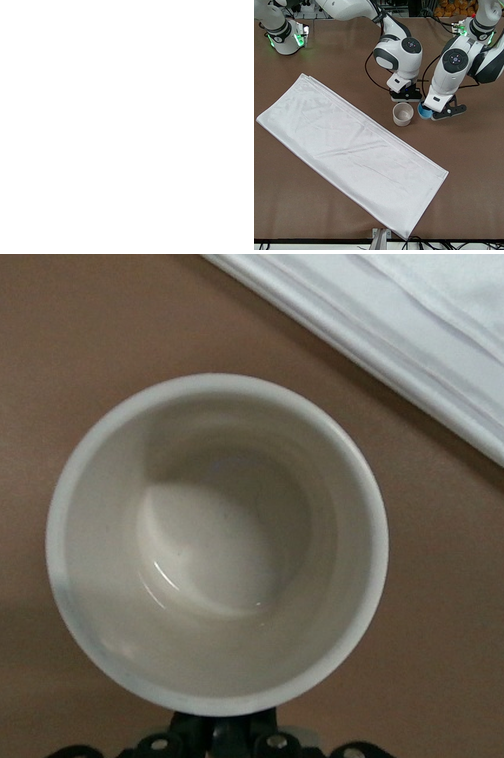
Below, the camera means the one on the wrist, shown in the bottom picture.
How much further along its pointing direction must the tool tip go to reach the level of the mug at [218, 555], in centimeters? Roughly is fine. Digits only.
3
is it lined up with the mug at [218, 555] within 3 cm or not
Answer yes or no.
no
